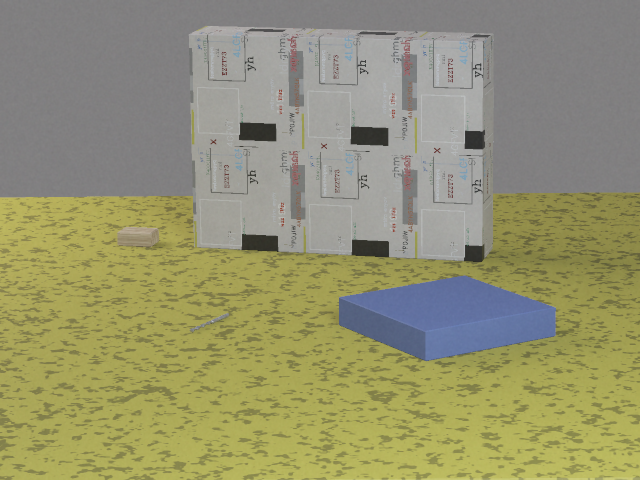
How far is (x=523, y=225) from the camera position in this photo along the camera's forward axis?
229.7 cm

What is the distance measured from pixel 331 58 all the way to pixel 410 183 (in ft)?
0.442

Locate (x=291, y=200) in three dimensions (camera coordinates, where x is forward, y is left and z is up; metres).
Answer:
(2.189, 0.026, 0.037)

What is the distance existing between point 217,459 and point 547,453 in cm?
22.7

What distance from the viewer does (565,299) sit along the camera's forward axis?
2.025 meters

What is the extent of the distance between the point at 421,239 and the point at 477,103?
0.138 meters

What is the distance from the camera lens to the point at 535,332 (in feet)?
6.233

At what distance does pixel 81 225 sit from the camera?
2320 millimetres

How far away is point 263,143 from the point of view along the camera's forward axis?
218.3cm

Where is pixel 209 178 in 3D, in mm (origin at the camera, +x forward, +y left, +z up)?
(2204, 103, 57)

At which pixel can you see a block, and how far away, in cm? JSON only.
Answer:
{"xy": [138, 237], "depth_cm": 222.7}

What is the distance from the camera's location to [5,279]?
2.116m

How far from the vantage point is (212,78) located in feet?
7.156

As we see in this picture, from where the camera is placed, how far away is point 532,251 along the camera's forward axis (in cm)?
219.4

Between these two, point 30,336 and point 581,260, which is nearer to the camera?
point 30,336

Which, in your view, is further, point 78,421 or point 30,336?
point 30,336

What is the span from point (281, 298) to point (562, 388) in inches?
13.68

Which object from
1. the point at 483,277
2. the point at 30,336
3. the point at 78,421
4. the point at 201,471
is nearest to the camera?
the point at 201,471
